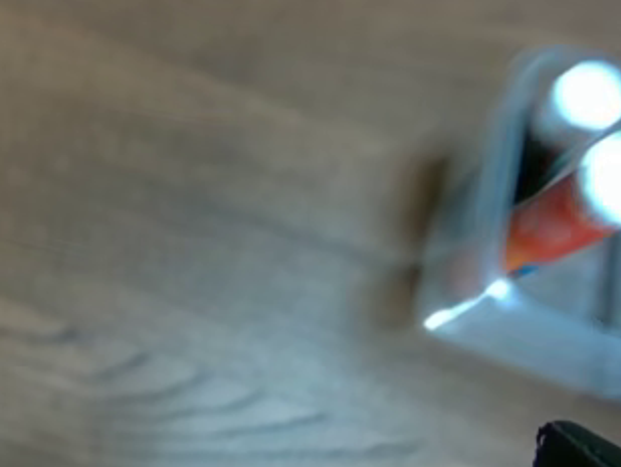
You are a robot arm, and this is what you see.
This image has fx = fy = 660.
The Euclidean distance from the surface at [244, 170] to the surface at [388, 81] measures 110 millimeters.
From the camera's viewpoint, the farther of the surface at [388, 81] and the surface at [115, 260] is the surface at [388, 81].
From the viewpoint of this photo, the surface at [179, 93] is 369 millimeters away.
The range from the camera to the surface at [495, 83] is 424 millimeters.
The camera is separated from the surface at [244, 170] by 365 millimeters.
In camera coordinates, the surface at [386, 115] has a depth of 398 millimeters.
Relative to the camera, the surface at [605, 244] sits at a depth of 404 millimeters.
